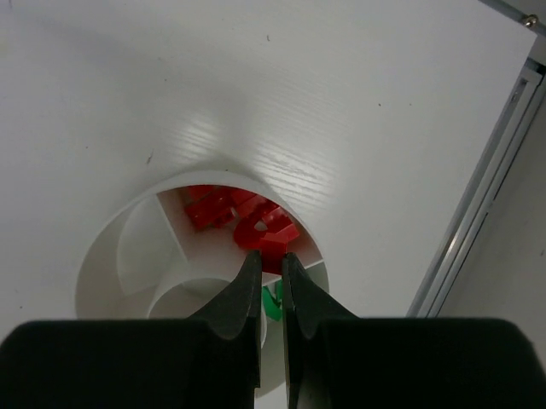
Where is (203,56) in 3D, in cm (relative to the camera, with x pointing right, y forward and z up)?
(-5.7, 24.9, 11.4)

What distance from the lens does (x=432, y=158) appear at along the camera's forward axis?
0.975ft

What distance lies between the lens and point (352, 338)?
36 mm

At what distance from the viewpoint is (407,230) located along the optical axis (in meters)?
0.310

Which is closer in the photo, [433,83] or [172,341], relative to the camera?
[172,341]

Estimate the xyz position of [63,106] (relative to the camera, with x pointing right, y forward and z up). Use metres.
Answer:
(-0.158, 0.243, 0.074)

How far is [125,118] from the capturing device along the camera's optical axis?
25.1cm

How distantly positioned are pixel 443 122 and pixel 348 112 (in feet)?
0.287

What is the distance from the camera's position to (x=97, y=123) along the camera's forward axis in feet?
0.816

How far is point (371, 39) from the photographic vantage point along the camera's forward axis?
265 millimetres

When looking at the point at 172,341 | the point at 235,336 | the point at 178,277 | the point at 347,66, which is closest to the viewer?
the point at 172,341

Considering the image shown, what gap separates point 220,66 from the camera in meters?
0.253

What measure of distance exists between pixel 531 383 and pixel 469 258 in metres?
0.351

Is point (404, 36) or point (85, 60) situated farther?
point (404, 36)

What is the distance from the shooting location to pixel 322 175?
0.935 ft

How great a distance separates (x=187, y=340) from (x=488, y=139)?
33.8cm

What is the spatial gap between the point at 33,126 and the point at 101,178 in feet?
0.189
